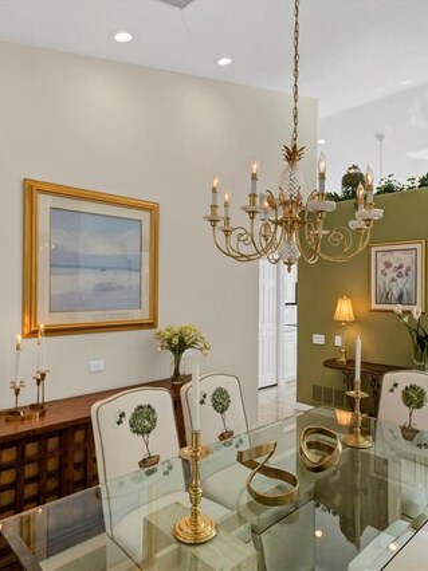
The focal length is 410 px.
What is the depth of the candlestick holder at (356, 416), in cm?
226.8
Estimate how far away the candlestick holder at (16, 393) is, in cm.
246.1
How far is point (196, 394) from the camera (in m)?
1.35
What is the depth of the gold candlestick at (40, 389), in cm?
258.6
